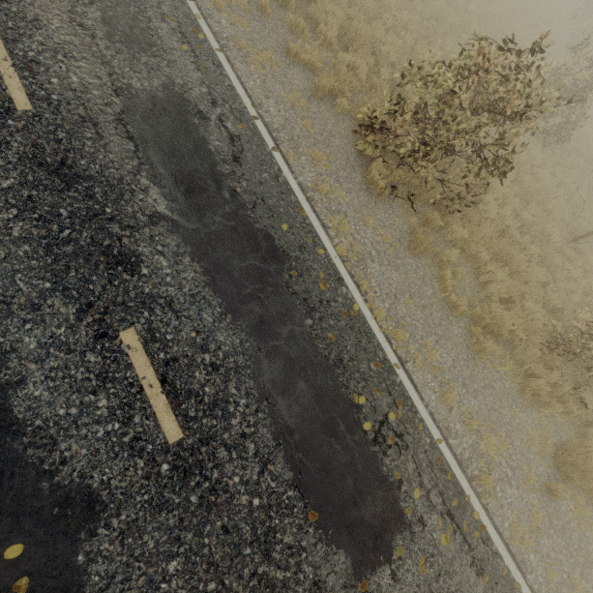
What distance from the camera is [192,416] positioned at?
393cm

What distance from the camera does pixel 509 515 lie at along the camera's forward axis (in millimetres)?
5668

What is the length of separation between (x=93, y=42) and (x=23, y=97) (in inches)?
66.3

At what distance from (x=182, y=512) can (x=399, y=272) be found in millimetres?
5482

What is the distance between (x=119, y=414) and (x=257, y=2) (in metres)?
9.75

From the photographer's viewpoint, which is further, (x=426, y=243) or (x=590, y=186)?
(x=590, y=186)

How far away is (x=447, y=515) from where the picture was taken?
498cm

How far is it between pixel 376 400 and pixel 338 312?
158 centimetres

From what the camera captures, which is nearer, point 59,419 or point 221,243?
point 59,419

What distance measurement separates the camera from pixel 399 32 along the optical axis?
991 cm

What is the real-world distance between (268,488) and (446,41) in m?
14.7

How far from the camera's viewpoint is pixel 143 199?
4587mm

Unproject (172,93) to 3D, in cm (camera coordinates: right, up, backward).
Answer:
(-221, 363, -546)

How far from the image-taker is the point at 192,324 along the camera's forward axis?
4.29 meters

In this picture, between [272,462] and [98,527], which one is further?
[272,462]

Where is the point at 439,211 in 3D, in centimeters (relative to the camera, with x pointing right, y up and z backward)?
(379, 226, -814)

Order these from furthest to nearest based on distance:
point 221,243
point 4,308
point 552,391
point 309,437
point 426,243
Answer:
point 552,391 → point 426,243 → point 221,243 → point 309,437 → point 4,308

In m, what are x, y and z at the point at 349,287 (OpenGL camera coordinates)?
(0.98, 0.17, -5.72)

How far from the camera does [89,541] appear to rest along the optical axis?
127 inches

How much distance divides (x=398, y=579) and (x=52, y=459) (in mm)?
4624

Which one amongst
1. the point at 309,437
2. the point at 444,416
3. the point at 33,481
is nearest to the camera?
the point at 33,481

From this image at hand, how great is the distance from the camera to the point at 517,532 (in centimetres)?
548

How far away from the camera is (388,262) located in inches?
258
